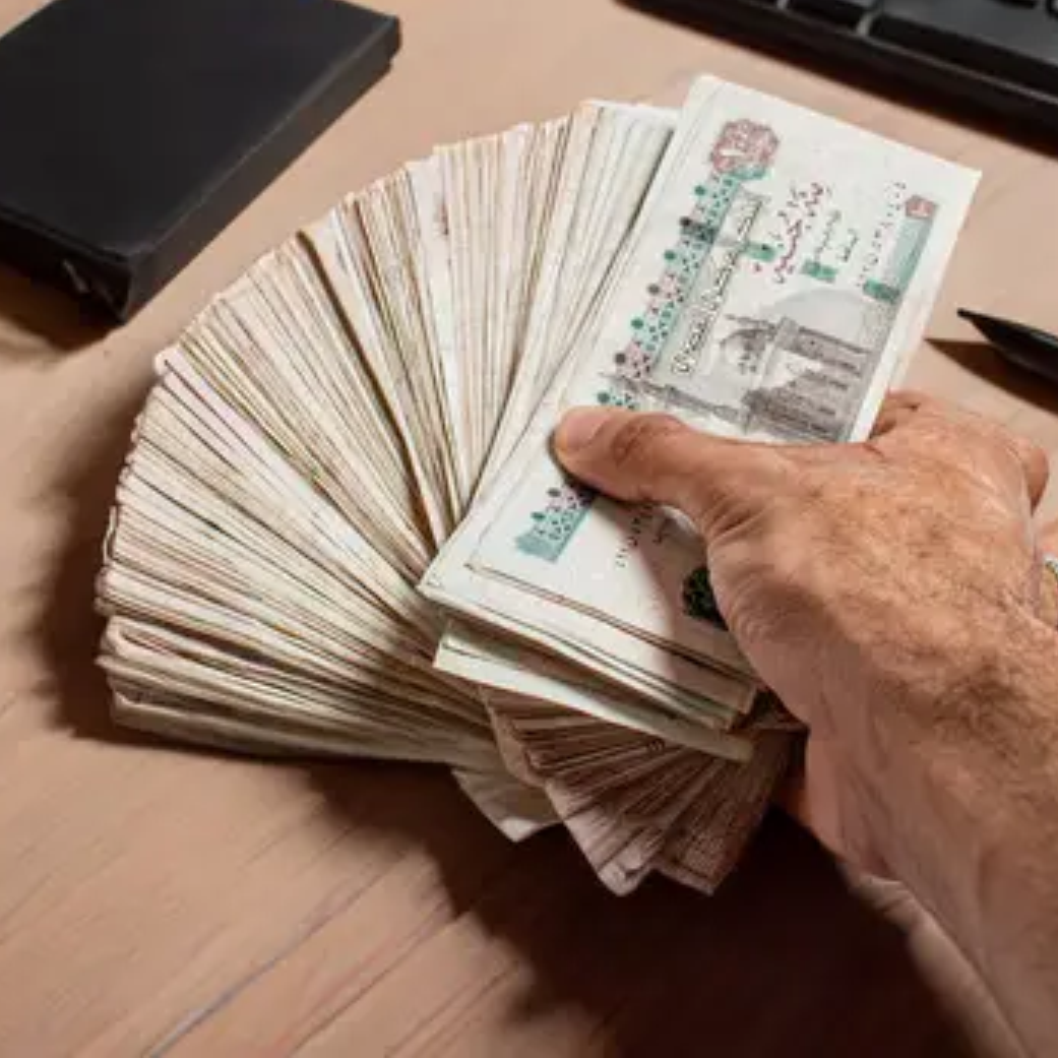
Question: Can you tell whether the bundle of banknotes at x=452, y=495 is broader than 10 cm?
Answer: Yes

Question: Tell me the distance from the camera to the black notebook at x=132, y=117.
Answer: Approximately 63.3 cm

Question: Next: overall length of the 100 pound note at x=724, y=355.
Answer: Approximately 14.5 cm

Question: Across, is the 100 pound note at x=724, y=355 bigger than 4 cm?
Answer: Yes

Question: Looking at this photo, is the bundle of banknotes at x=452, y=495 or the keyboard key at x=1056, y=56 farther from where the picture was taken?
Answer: The keyboard key

